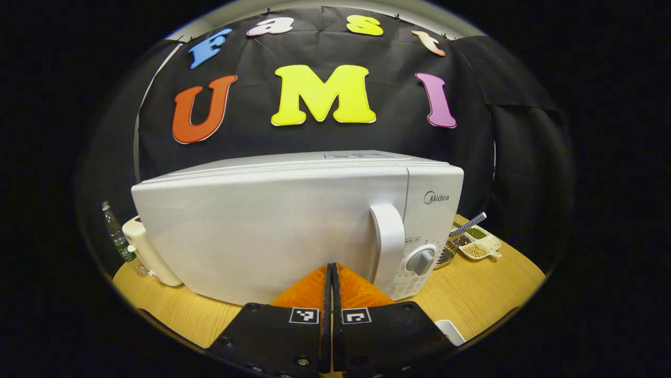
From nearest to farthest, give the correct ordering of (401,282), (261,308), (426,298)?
(261,308) → (401,282) → (426,298)

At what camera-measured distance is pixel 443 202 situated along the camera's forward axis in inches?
5.53

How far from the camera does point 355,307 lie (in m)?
0.077

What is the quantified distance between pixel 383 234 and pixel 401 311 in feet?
0.208

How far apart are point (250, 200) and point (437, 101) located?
28.86 inches

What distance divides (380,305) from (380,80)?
0.698 meters

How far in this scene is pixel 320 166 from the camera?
0.429 feet

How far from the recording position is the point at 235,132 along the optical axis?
46.1 cm

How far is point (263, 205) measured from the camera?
119mm

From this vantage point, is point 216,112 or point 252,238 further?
point 216,112

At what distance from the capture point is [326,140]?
52.1cm

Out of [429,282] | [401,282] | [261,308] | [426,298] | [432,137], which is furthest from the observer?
[432,137]

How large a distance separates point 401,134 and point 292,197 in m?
0.533

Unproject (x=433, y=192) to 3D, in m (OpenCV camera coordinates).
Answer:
(0.092, 0.002, 0.135)

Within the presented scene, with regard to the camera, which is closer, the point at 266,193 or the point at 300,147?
the point at 266,193

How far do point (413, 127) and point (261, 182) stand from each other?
58.2cm

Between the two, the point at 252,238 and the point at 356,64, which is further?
the point at 356,64

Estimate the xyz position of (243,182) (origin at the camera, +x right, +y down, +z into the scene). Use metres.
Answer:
(-0.067, -0.008, 0.112)

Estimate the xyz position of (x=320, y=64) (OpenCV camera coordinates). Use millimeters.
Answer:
(-48, -532, 448)

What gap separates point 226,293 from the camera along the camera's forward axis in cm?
15.1

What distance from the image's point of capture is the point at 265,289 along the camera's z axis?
149 millimetres

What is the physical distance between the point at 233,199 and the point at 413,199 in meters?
0.149

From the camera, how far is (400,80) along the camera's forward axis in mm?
476
